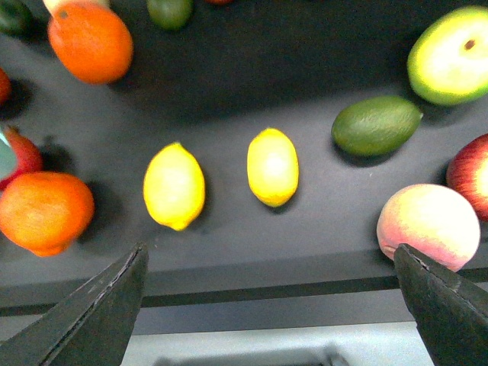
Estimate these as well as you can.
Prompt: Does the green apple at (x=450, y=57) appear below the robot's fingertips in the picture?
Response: No.

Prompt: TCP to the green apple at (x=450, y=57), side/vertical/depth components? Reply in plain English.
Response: The hand-frame displacement from the fingertips to the green apple at (x=450, y=57) is 0.160 metres to the right, 0.038 metres up and 0.191 metres forward.

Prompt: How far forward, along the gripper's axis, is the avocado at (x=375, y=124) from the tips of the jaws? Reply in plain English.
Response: In the pointing direction, the distance still to close between the jaws and the avocado at (x=375, y=124) is 0.178 metres.

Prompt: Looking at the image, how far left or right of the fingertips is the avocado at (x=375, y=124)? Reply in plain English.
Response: The left/right gap between the gripper fingers and the avocado at (x=375, y=124) measures 0.105 metres to the right.

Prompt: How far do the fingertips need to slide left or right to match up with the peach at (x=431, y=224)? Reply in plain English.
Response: With respect to the gripper tips, the lateral displacement of the peach at (x=431, y=224) is 0.120 metres to the right.

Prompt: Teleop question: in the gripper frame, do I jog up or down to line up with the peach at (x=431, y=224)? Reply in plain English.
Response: In gripper coordinates, the vertical direction toward the peach at (x=431, y=224) is down.

